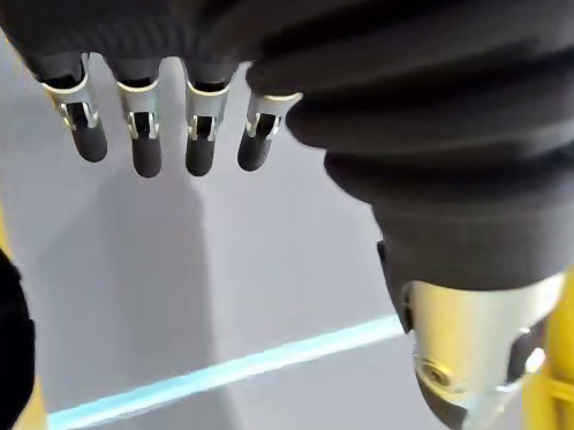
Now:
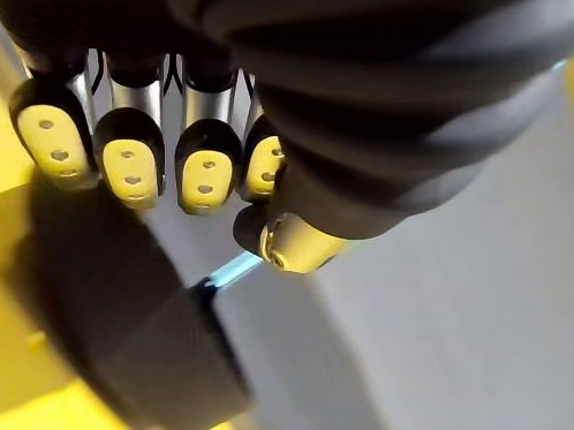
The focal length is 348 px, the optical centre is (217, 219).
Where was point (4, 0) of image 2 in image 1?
on the gripper
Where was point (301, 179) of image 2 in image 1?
on the gripper
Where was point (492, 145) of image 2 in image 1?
on the gripper
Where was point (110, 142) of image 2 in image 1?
moved
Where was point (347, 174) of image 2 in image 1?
on the gripper
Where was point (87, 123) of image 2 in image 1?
on the gripper
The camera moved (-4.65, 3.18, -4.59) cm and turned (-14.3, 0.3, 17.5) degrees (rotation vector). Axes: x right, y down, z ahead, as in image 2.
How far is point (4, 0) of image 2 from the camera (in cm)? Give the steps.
In image 1: it moves with the camera, so can't triangulate
Depth ≈ 7.3 cm
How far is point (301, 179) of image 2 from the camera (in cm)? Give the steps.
In image 1: it moves with the camera, so can't triangulate
Depth ≈ 7.6 cm
